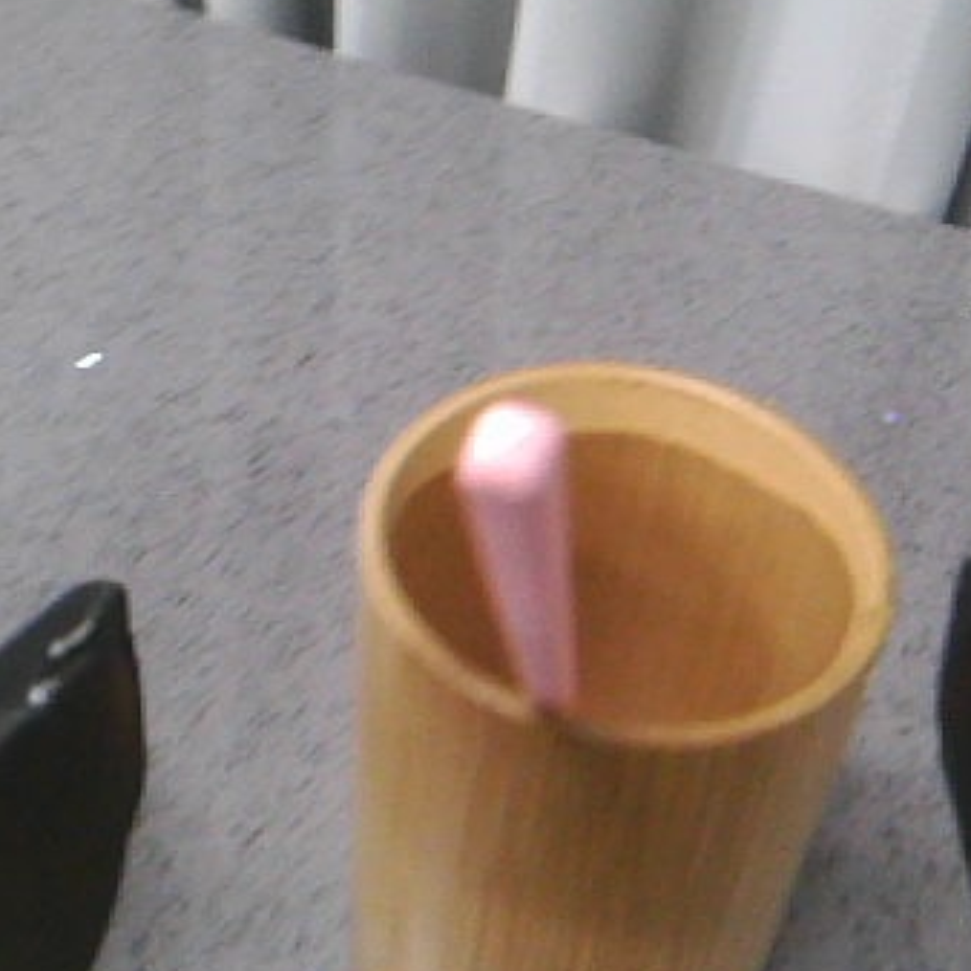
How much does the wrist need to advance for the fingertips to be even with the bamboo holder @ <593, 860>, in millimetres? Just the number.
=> 64
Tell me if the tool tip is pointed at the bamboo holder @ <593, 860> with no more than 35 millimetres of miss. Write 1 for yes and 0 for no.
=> 0
